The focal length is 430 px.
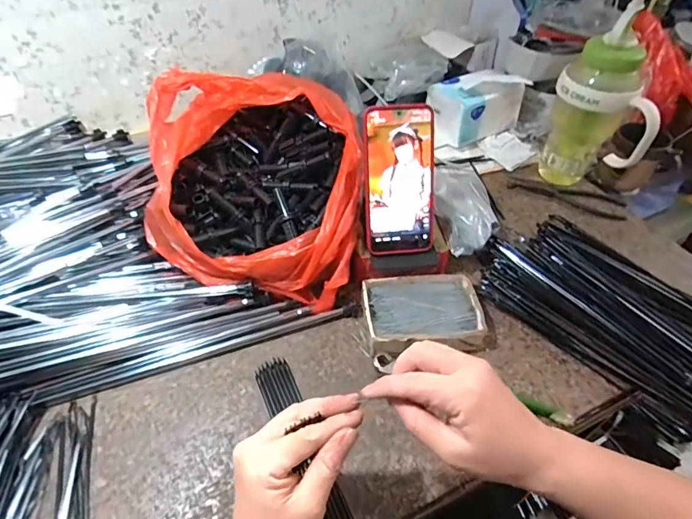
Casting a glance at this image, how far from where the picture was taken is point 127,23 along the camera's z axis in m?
0.600

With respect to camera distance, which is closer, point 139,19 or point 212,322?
point 212,322

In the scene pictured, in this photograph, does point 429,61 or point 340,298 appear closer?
point 340,298

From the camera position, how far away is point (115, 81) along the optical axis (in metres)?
0.644

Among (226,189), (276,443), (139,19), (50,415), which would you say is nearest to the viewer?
(276,443)

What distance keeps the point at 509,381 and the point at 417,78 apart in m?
0.476

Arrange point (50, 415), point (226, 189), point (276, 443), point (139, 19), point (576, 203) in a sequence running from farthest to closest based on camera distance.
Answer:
point (576, 203) > point (139, 19) > point (226, 189) > point (50, 415) > point (276, 443)

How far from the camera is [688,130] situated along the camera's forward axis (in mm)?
807

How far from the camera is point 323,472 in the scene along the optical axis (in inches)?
11.12

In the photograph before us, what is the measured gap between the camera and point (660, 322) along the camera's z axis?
0.501 m

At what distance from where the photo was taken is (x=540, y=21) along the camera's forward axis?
0.737 m

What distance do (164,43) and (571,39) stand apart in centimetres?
64.1

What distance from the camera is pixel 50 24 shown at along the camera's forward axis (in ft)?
1.844

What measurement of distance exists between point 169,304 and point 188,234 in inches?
3.58

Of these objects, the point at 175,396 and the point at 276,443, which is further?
the point at 175,396

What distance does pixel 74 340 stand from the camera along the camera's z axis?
46.8 cm

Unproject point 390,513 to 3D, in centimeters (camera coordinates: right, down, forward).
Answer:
(3.9, 22.1, 37.4)

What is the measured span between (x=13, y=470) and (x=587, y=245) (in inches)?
26.54

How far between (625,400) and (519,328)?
4.99 inches

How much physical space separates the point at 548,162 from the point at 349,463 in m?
0.556

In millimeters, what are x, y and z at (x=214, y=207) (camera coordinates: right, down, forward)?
(-157, -62, 514)

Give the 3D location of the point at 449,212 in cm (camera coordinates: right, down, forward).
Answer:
(13.1, -6.0, 54.4)

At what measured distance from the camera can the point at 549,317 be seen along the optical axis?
508mm
